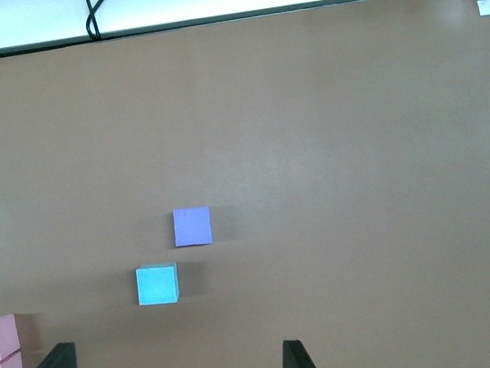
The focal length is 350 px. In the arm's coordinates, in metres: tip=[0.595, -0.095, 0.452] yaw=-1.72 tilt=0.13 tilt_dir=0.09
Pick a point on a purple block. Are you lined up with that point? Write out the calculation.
Purple block: pixel (192, 226)
Where the gripper would land: (203, 256)
Gap right in the image ≈ -0.016 m
Gap up in the image ≈ 0.054 m
Image right, in the arm's axes = (cos(yaw), sin(yaw)) = (cos(-1.72), sin(-1.72)) = (-0.149, -0.989)
Image up, in the arm's axes = (-sin(yaw), cos(yaw)) = (0.989, -0.149)
Move = gap right × image right + gap up × image up = -0.016 × (-0.149, -0.989) + 0.054 × (0.989, -0.149) = (0.056, 0.008) m
Goal = tip + move = (0.595, -0.095) + (0.056, 0.008) = (0.651, -0.087) m
Length of the move = √(0.056² + 0.008²) = 0.057 m
Lined up (within 0.02 m)? 0.057 ≥ 0.02, so no
